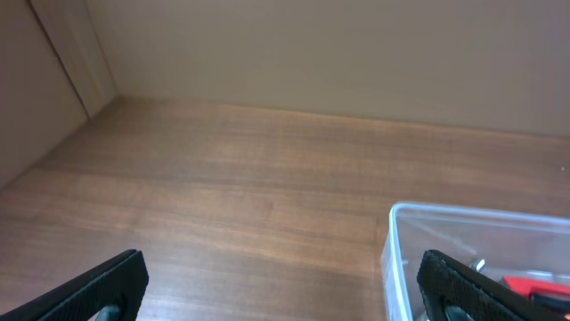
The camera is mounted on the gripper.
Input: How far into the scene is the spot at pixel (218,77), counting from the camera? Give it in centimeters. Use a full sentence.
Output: From the lens, the spot at pixel (218,77) is about 66.5 cm away.
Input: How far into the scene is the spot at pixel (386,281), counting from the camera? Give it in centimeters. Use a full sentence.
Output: Looking through the camera, the spot at pixel (386,281) is about 34.8 cm away.
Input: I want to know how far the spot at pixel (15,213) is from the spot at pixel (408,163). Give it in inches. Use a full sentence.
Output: The real-world distance between the spot at pixel (15,213) and the spot at pixel (408,163) is approximately 26.5 in.
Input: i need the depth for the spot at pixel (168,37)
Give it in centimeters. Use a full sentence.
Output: The estimated depth of the spot at pixel (168,37) from the camera is 62.2 cm.
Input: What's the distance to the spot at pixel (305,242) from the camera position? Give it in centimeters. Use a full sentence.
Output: Measured from the camera, the spot at pixel (305,242) is 42.0 cm away.
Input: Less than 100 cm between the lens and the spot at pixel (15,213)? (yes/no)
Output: yes
